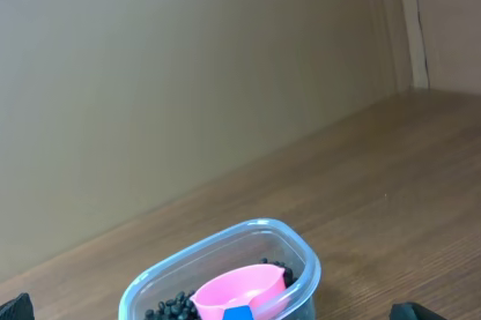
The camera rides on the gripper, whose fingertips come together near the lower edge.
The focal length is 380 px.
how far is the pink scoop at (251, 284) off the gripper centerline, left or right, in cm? It comes to 2.7 centimetres to the right.
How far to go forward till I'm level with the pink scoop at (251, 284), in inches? About 6.5 inches along the axis.
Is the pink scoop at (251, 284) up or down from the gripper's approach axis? It's down.
